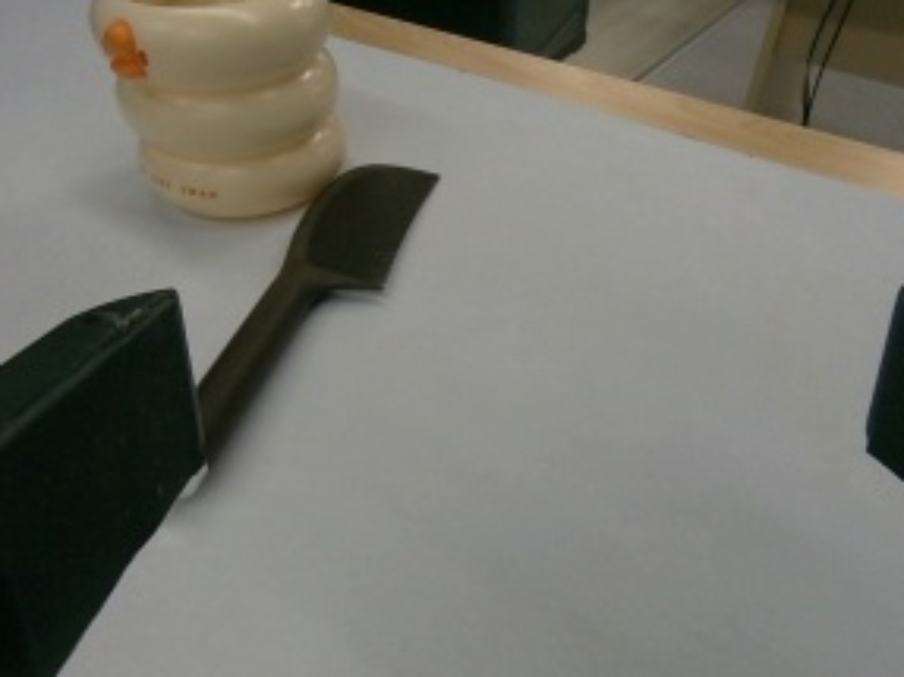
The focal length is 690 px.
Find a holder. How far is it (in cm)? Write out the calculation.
Location: (225, 89)
Endpoints: (116, 97), (336, 73)
Span in pixels = √((336 − 116)² + (97 − 73)²) = 221 px
Physical span ≈ 10.0 cm
Depth = focal length × physical span / span in pixels = 690 × 10.0 / 221 = 31.2 cm
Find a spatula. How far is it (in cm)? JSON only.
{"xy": [307, 281], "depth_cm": 29.5}
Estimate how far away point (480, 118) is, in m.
0.434
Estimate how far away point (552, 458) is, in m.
0.244
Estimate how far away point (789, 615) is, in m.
0.202
